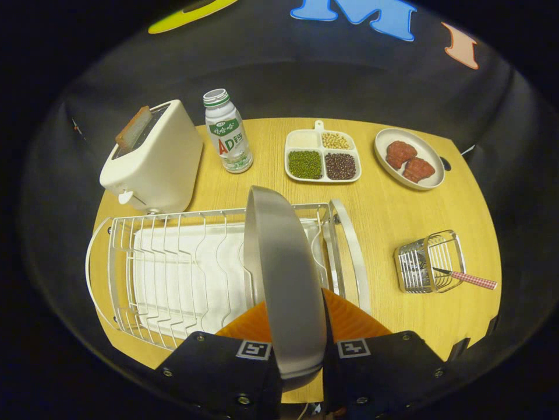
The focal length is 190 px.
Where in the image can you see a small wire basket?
(431,261)

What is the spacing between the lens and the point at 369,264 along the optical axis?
0.29m

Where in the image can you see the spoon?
(467, 278)

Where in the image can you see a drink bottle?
[227, 132]

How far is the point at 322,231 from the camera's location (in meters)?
0.31

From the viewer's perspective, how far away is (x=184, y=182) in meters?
0.33

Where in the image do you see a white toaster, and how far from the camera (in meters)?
(155, 157), 0.234 meters

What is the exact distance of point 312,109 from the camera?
50.7 cm

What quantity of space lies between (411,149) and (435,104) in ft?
1.05

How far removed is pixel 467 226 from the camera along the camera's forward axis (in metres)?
0.30

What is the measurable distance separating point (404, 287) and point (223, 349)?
0.31 meters

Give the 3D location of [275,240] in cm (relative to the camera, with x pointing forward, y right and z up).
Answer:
(9.3, -0.2, -1.7)

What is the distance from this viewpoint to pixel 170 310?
0.843 feet

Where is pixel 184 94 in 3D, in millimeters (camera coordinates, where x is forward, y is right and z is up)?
(397, -287, 376)

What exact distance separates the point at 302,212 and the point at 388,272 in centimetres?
19.9

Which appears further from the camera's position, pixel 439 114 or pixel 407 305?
pixel 439 114

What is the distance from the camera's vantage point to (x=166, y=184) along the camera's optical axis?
27.3 centimetres

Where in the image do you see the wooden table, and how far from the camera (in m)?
[393, 216], 0.330 m

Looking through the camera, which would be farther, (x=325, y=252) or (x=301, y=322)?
(x=325, y=252)

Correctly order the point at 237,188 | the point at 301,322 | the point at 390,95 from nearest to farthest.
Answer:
1. the point at 301,322
2. the point at 237,188
3. the point at 390,95

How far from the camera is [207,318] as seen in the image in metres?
0.25

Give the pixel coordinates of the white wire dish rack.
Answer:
[161,262]

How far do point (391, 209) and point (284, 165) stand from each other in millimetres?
247
